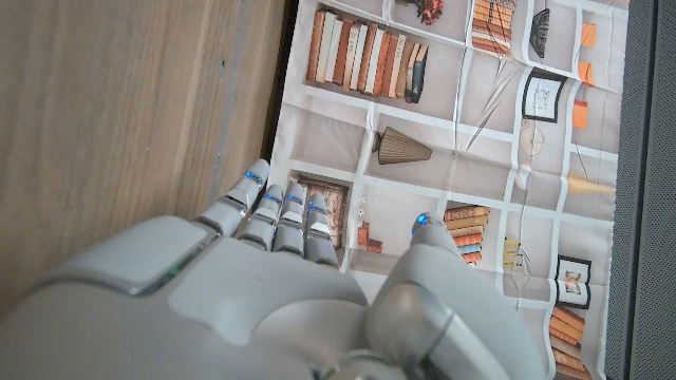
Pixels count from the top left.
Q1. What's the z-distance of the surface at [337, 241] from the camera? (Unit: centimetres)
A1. Roughly 49.5 cm.

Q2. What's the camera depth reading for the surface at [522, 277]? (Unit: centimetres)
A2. Estimated at 54.6 cm.

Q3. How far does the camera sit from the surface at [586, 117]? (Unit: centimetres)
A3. Around 58.1 cm.

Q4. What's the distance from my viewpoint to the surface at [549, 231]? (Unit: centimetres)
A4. 56.2 cm or so.

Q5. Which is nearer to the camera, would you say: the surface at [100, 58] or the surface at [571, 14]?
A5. The surface at [100, 58], by the look of it.

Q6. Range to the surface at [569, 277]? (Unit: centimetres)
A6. About 56.1 cm from the camera.

